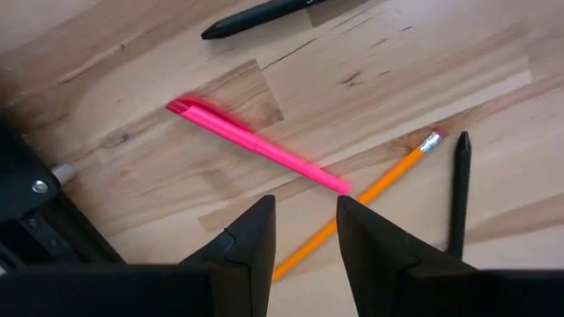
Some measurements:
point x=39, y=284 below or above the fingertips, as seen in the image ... below
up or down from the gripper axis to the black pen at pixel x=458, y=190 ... down
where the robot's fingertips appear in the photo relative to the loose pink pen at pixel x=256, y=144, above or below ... below
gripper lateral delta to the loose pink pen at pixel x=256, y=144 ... 0.029m left
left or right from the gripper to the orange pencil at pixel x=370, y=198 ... right
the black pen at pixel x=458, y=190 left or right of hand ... right
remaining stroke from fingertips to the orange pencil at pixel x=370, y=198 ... 0.094m
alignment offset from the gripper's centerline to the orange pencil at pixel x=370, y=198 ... 0.054m right and 0.043m down
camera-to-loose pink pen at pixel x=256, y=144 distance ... 0.193m
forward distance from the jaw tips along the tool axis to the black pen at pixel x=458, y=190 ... 0.090m
